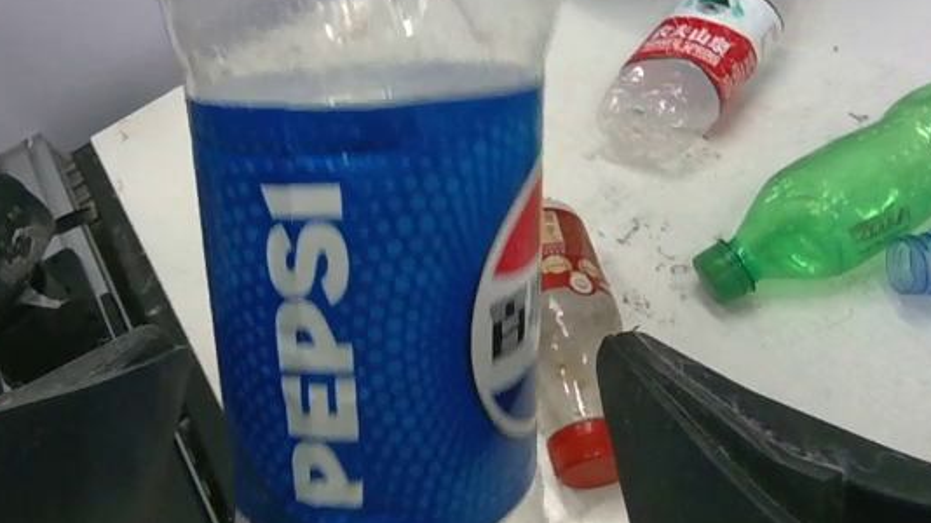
After rotating this photo by 360 degrees, is the green bottle near (853,196) to the right or left of the red-labelled bottle near (581,312)?
a: right
b: left
a: right
If the gripper was sweeping rightward in the camera view to line up with the cap near (581,452) and stopped now, which describes its error, overshot or stopped short?
a: overshot
b: stopped short
b: stopped short
When passing the cap near (581,452) over to the green bottle near (853,196), does the object travel rightward in the photo?
a: yes
b: no
a: yes
Moving your eyes upward from the bottom of the picture, which do you hit first: the cap near (581,452) or the green bottle near (853,196)?
a: the green bottle
b: the cap
b: the cap
To nudge the red-labelled bottle near (581,312) with the gripper, which way should the gripper head, left or right, from the camera's view?
a: right
b: left
a: right
